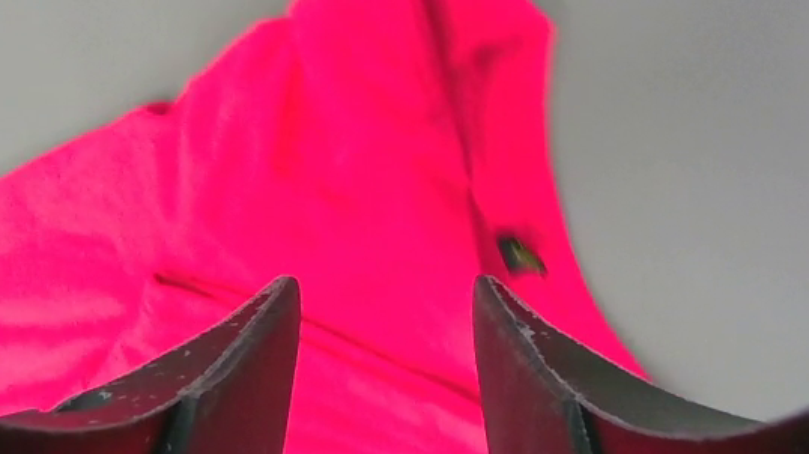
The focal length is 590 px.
<question>What's the depth to the red cloth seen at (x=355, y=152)? Roughly is fine.</question>
<answer>Around 23 cm</answer>
<question>For the next grasp on the red cloth, shift left or shift right?</question>
<answer>Left</answer>
